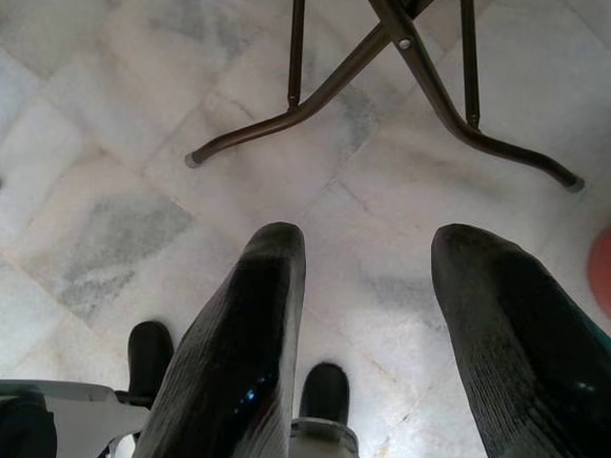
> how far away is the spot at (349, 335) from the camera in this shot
25.8 in
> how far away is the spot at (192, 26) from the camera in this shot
31.5 in
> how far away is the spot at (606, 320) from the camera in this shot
25.4 in
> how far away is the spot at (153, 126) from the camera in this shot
29.9 in
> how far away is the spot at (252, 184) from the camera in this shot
28.3 in
